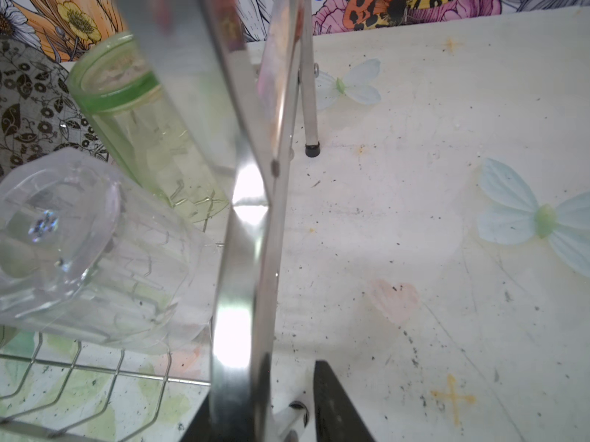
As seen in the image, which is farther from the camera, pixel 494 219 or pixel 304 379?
pixel 494 219

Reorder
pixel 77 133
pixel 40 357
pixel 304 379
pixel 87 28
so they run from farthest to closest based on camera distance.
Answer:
pixel 87 28, pixel 77 133, pixel 40 357, pixel 304 379

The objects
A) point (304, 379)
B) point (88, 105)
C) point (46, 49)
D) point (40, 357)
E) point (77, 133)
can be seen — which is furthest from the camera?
point (46, 49)

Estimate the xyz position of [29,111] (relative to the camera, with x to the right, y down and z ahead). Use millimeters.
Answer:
(-247, -96, 215)

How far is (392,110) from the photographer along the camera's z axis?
0.297m

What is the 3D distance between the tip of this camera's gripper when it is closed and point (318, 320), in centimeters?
11.0

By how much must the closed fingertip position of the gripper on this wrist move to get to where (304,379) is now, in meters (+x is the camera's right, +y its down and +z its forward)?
(0.015, 0.053, 0.086)

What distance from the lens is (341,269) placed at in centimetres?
21.4

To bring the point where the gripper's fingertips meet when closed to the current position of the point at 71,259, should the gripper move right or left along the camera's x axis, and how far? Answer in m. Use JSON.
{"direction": "left", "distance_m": 0.070}

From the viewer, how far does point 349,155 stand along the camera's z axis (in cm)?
27.2

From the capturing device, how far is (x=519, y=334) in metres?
0.182

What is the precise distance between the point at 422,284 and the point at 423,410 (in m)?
0.080

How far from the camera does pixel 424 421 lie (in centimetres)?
16.2

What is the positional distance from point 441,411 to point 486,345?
2.13 inches

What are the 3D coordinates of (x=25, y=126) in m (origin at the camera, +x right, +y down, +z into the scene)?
(-0.251, -0.083, 0.216)

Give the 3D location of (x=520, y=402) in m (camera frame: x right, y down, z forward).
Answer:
(0.142, 0.108, 0.164)

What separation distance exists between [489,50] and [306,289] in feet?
1.149

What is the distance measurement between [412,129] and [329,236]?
0.149m

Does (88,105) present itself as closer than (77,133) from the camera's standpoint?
Yes

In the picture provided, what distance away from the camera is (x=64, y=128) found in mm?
233

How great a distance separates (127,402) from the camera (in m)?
0.178

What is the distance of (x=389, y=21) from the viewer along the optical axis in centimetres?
40.0

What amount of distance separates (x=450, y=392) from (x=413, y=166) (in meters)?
0.180

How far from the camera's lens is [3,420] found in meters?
0.177

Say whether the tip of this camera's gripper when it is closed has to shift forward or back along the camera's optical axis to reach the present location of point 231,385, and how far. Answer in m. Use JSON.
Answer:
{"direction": "back", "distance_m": 0.040}

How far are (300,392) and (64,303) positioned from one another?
15.5 centimetres

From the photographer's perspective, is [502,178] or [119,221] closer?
[119,221]
